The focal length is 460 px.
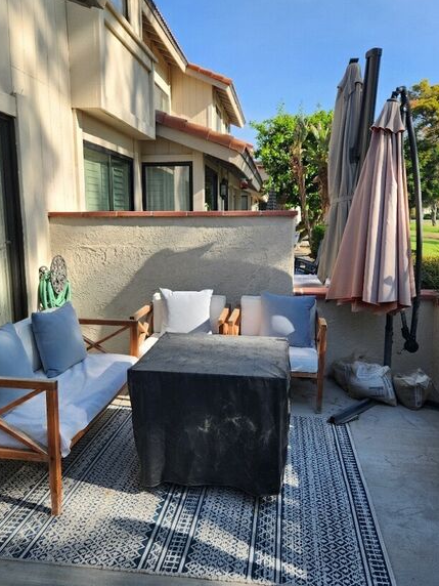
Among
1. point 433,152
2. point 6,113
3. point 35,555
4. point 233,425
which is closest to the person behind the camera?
point 35,555

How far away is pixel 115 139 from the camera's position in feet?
23.0

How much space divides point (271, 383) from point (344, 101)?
126 inches

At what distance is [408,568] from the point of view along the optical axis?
93.3 inches

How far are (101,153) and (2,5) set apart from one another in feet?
8.33

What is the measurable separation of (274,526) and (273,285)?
2.90m

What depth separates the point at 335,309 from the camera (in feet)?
16.9

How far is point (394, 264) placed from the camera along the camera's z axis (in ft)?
14.4

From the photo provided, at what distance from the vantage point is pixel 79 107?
5.65 meters

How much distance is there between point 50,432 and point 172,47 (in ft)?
29.5

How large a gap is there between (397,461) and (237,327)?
1962 millimetres

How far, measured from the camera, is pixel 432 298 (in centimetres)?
503

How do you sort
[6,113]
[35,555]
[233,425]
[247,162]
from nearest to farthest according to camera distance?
[35,555], [233,425], [6,113], [247,162]

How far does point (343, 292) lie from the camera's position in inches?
182

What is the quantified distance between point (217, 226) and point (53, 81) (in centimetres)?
247

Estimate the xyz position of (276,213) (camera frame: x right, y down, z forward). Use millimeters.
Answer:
(628, -867, 5057)

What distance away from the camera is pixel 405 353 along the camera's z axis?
517 centimetres

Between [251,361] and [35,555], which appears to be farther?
[251,361]

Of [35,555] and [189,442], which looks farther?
[189,442]

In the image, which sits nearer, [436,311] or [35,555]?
[35,555]

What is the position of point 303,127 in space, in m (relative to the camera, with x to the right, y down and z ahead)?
(3.05, -6.00, 16.84)

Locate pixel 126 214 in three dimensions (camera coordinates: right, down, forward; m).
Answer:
(-1.08, -0.91, 5.36)

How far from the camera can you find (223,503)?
9.63 feet
